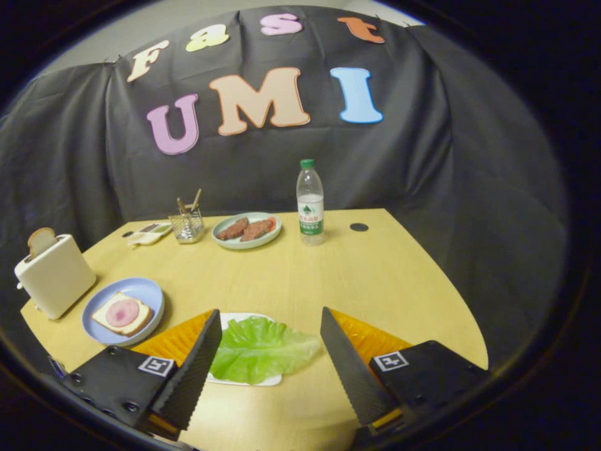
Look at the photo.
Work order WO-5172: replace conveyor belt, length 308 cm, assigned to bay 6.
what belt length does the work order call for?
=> The work order calls for a 308 cm belt.
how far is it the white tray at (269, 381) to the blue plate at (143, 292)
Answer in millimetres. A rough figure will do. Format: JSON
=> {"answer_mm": 345}
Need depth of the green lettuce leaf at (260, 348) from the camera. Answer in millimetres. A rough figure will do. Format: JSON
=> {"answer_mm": 238}
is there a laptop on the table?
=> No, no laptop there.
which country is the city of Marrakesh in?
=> Marrakesh is in Morocco.
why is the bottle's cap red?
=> It's not red, the cap is green.
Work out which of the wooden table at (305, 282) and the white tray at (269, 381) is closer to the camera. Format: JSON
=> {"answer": "white tray"}
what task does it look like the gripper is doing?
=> Probably making a sandwich.
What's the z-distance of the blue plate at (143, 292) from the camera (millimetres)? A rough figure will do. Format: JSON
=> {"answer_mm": 328}
